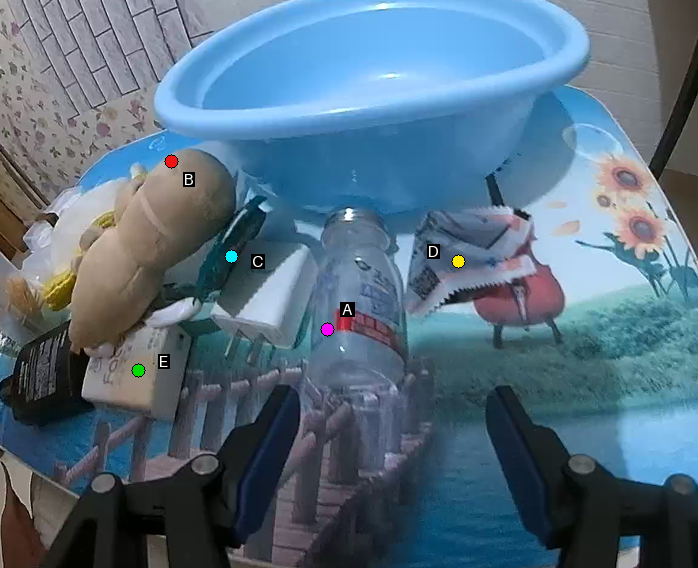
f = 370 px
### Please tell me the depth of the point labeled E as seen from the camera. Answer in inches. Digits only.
6.2

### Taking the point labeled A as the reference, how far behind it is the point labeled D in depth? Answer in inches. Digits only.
1.7

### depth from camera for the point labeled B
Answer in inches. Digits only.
5.7

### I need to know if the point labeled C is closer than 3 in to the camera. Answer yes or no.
no

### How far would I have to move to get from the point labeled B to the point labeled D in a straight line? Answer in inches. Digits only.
5.7

